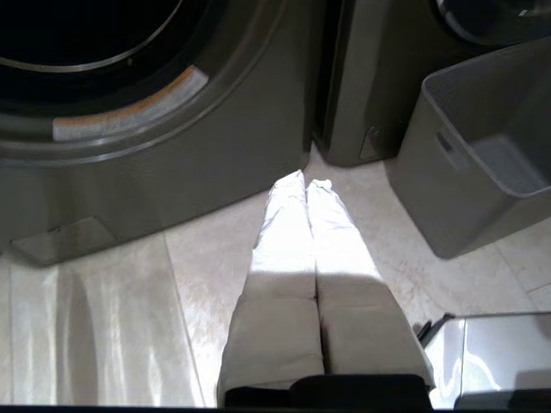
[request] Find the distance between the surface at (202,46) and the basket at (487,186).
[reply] Approx. 463 mm
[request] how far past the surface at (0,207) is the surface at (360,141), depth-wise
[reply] Approx. 246 mm
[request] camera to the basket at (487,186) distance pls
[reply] Approx. 576 mm
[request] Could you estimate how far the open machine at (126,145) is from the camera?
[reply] Approx. 589 mm
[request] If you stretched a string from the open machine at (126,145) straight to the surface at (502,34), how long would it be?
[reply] Approx. 635 mm
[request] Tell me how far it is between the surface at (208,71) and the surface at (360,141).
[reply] Approx. 389 mm
